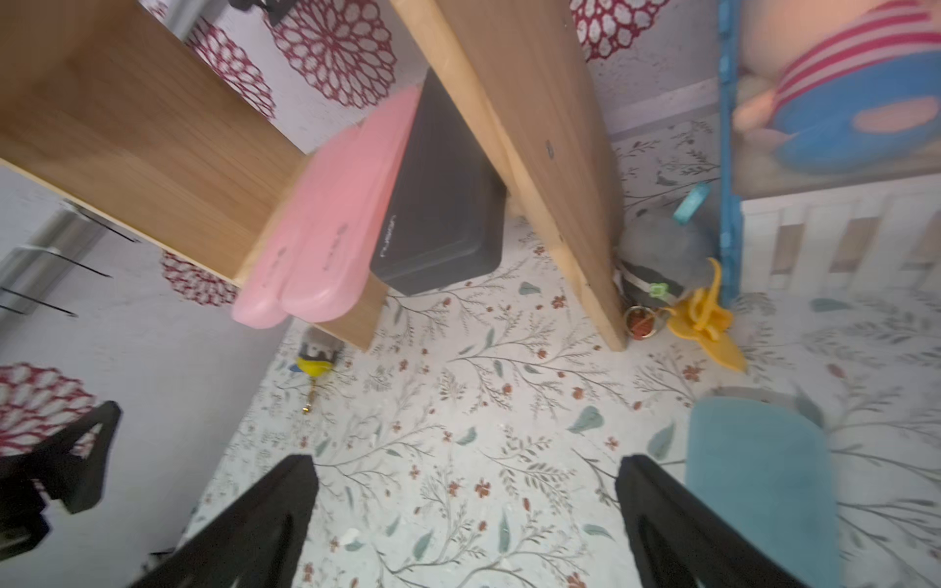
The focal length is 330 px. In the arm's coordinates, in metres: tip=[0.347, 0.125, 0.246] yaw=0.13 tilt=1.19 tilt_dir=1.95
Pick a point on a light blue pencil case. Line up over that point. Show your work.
Light blue pencil case: pixel (759, 483)
Where the gripper would land: (628, 530)
Offset right in the image: about 0.092 m
Offset up in the image: about 0.022 m
Image right, in the arm's axes = (cos(yaw), sin(yaw)) = (cos(0.13), sin(0.13)) = (0.992, 0.130)
Image up, in the arm's axes = (-sin(yaw), cos(yaw)) = (-0.130, 0.992)
Move = offset right * image right + offset up * image up = 0.092 * (0.992, 0.130) + 0.022 * (-0.130, 0.992) = (0.088, 0.034) m
Target = tip + move = (0.347, 0.125) + (0.088, 0.034) = (0.435, 0.159) m
Distance to move = sqrt(0.088^2 + 0.034^2) = 0.094 m
Lined up already (within 0.02 m)? 0.094 >= 0.02, so no
